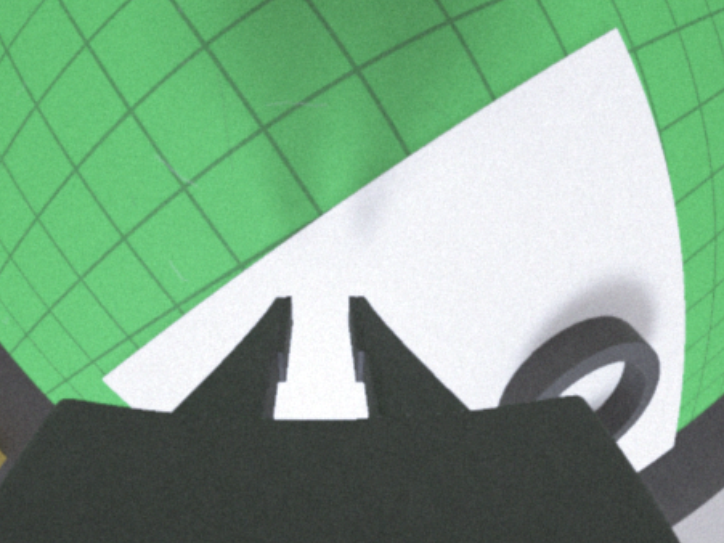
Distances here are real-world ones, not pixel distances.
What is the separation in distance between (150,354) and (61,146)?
0.11 meters

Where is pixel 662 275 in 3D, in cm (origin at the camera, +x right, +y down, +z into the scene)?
(16.5, 0.2, 15.4)

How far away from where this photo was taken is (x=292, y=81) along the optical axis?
0.374 ft

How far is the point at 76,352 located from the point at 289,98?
181 millimetres

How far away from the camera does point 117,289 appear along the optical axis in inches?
5.70

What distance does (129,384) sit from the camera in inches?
6.65

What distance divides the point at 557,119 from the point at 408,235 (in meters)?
0.08

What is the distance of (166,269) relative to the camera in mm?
142

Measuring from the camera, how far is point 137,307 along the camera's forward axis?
0.490 ft

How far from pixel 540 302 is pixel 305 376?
115 millimetres

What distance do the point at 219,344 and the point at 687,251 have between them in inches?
10.05

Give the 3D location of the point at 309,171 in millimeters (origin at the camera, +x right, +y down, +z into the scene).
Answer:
(-19, -36, 128)

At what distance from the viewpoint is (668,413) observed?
0.21m

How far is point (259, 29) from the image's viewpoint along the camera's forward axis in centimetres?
10.5

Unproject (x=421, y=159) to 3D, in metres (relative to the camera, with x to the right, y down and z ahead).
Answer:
(0.022, -0.040, 0.127)

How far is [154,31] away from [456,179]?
0.417 feet

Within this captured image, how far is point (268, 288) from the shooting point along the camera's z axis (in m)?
0.15

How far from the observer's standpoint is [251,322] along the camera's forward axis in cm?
15.3
